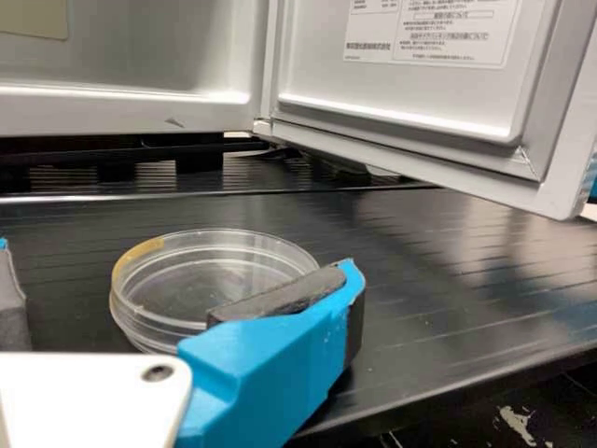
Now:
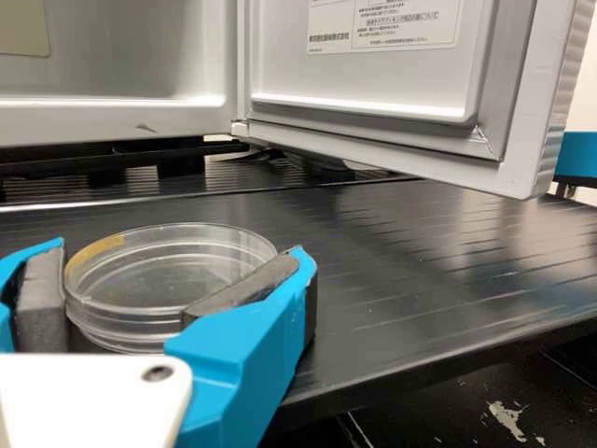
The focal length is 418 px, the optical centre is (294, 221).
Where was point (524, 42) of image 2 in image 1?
[575, 72]
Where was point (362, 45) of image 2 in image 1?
[404, 57]
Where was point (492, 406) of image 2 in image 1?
[502, 411]
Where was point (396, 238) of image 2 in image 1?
[431, 248]
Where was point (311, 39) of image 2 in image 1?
[348, 46]
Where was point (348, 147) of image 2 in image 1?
[379, 154]
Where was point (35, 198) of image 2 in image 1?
[67, 188]
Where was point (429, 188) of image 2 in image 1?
[448, 197]
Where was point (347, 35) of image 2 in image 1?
[388, 45]
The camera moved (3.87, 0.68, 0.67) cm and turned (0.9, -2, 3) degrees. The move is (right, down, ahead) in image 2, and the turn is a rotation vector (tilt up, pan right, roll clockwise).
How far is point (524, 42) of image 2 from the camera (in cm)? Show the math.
Same point in image 1: (575, 72)
Lens distortion: small
Corrected for the turn = (575, 72) rotated by (-0.9, 2, -3) degrees = (587, 61)
Disparity in x = 587 - 524 = 63 px
Pixels from centre = 587 - 294 = 293 px
Depth = (focal length × move right - pixels from centre × move ahead) / disparity = (418 × 3.87 - 293 × 0.67) / 63 = (1617.66 - 196.31) / 63 = 1421.35 / 63 = 22.6 cm
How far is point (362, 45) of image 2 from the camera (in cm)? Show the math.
Same point in image 1: (404, 57)
Lens distortion: small
Corrected for the turn = (404, 57) rotated by (-0.9, 2, -3) degrees = (410, 57)
Disparity in x = 410 - 362 = 48 px
Pixels from centre = 410 - 294 = 116 px
Depth = (focal length × move right - pixels from centre × move ahead) / disparity = (418 × 3.87 - 116 × 0.67) / 48 = (1617.66 - 77.72) / 48 = 1539.94 / 48 = 32.1 cm
